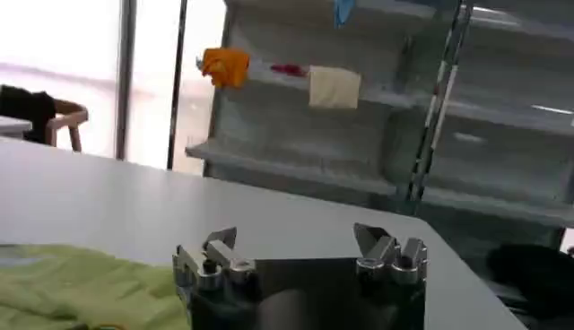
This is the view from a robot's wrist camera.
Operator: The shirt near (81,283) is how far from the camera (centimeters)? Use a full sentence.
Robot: The shirt near (81,283) lies at roughly 30.1 cm from the camera.
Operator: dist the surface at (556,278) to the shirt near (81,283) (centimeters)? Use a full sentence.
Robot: In the real scene, the surface at (556,278) and the shirt near (81,283) are separated by 151.3 cm, point to point.
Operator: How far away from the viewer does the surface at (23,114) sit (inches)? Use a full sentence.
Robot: The distance from the camera to the surface at (23,114) is 64.5 in.
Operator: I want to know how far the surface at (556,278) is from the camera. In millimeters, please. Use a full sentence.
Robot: The distance from the camera to the surface at (556,278) is 1128 mm.
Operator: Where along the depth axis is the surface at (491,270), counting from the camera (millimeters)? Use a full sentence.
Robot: The depth of the surface at (491,270) is 1346 mm.
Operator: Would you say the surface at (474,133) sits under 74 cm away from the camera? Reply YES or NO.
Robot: NO
